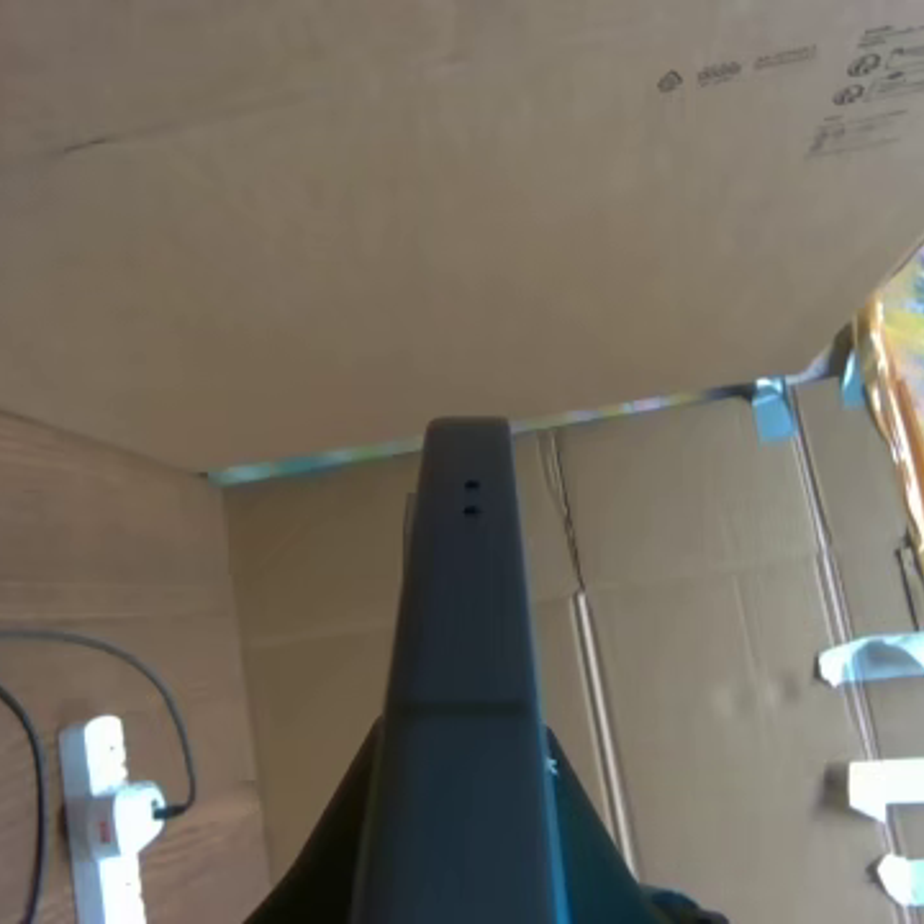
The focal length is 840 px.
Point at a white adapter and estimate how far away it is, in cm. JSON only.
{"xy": [111, 807], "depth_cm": 64.3}
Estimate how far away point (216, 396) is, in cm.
73.4
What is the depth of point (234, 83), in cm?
34.9
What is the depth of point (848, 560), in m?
1.004
